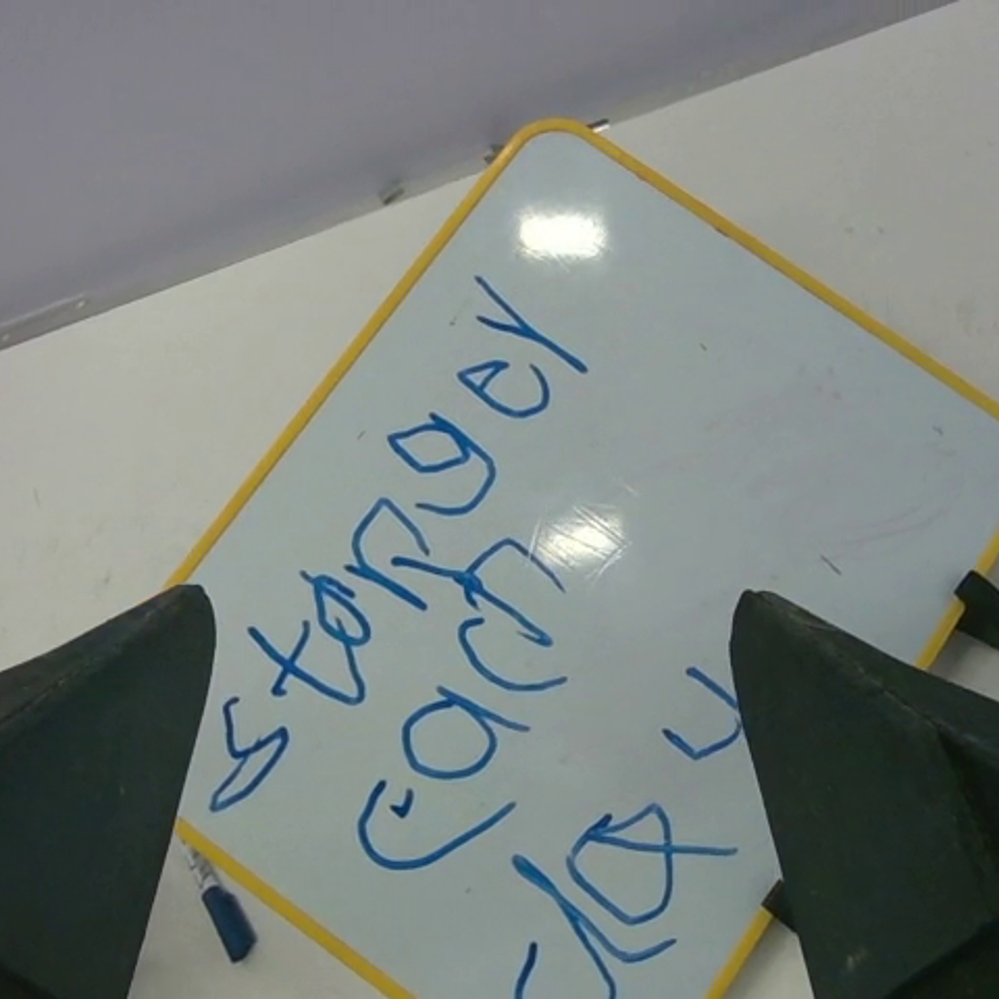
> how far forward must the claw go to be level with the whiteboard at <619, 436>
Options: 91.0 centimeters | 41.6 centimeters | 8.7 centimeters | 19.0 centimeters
19.0 centimeters
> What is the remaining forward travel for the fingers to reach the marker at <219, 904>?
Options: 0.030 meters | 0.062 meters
0.062 meters
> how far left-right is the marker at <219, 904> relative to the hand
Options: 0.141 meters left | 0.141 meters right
0.141 meters left
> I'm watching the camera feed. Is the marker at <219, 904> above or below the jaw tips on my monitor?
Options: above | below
below
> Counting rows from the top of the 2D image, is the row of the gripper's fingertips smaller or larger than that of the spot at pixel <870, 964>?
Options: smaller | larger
smaller
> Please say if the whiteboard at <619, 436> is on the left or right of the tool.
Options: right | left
right
